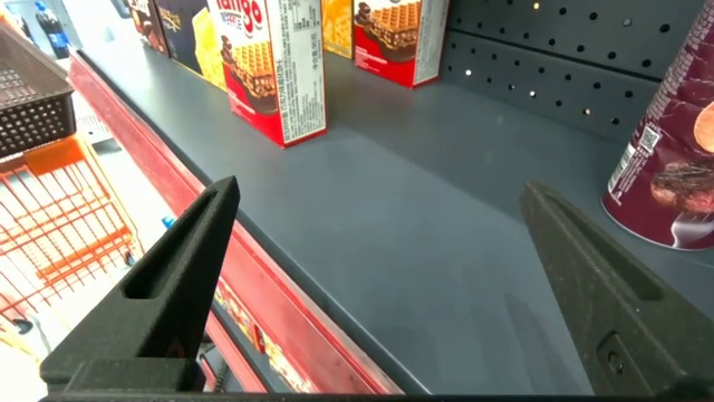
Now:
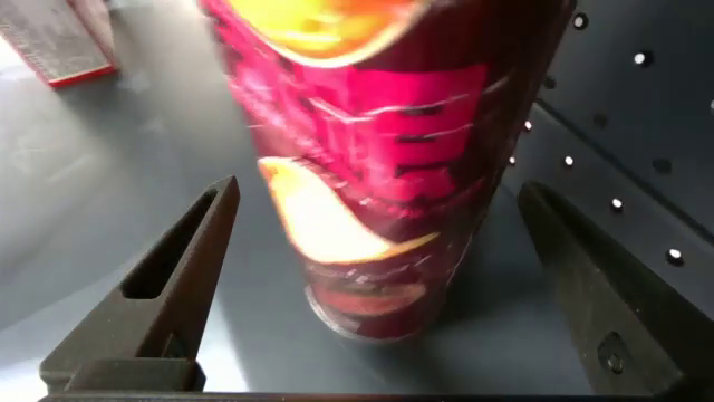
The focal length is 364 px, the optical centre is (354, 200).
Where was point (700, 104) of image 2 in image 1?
out of view
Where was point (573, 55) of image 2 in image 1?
out of view
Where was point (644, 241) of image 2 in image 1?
out of view
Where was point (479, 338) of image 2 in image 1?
out of view
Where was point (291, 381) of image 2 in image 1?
hidden
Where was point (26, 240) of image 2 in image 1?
[381, 268]
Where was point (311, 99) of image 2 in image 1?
out of view
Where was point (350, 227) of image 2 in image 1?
out of view
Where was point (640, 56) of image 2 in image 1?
out of view
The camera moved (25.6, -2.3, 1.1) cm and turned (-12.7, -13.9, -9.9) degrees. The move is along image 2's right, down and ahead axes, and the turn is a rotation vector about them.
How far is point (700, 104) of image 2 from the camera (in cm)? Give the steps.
In image 1: out of view, so can't triangulate
Estimated depth ~ 10.7 cm
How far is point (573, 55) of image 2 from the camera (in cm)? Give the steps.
In image 1: out of view, so can't triangulate
Estimated depth ~ 13.7 cm
